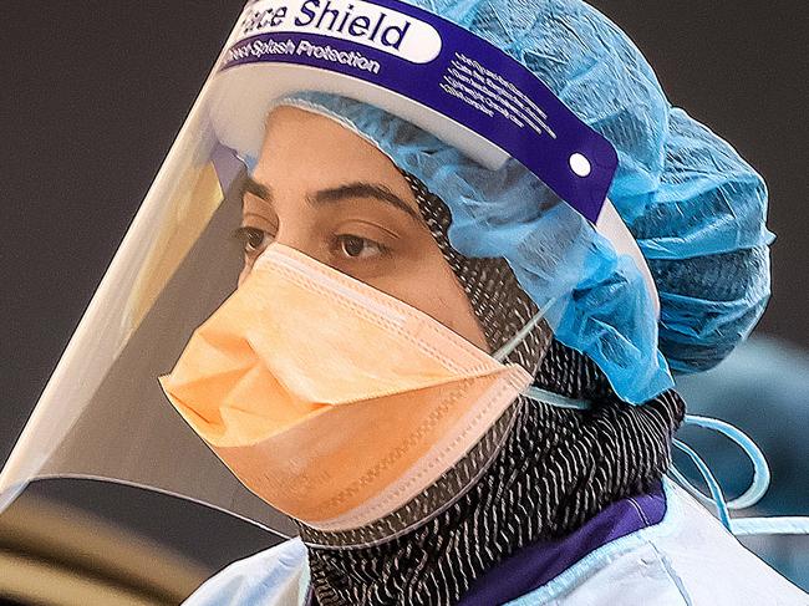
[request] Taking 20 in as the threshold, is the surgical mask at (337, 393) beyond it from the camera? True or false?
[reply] True
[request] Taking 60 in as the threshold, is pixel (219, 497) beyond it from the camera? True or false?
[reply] False
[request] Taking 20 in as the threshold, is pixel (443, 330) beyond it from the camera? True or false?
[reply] True
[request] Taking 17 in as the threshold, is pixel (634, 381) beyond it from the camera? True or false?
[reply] True
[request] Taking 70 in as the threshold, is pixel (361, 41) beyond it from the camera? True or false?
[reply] False
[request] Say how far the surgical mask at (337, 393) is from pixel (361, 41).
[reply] From the surgical mask at (337, 393) to pixel (361, 41) it is 165 mm.
